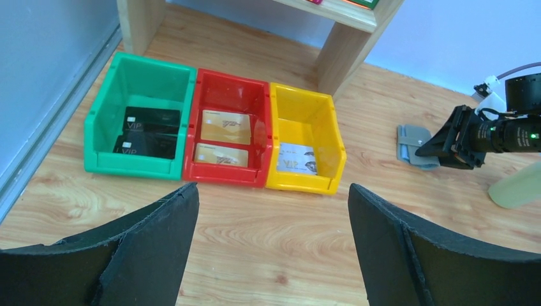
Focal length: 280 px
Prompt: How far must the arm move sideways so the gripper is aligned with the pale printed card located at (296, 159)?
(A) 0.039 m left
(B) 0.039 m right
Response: B

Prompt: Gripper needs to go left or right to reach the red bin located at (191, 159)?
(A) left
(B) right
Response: A

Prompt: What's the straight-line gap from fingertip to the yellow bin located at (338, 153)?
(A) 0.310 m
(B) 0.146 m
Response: A

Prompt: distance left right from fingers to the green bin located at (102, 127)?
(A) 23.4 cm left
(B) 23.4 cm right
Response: A

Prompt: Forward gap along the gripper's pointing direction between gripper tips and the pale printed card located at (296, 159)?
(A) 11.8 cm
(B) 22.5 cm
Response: B

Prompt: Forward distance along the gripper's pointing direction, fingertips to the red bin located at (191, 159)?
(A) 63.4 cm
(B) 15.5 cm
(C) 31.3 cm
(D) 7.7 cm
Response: B

